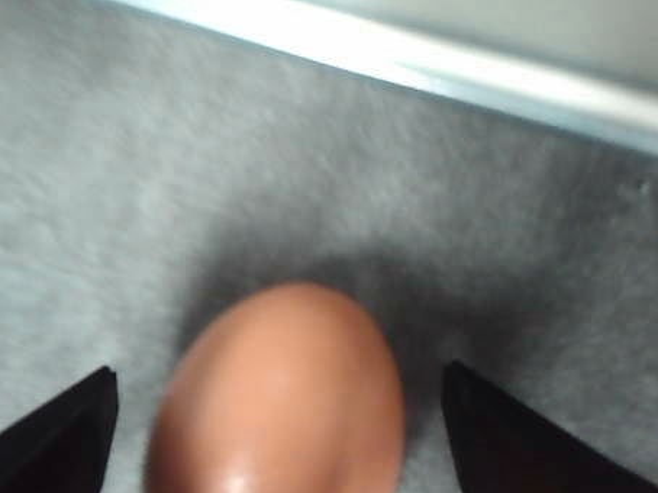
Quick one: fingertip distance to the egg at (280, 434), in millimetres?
21 mm.

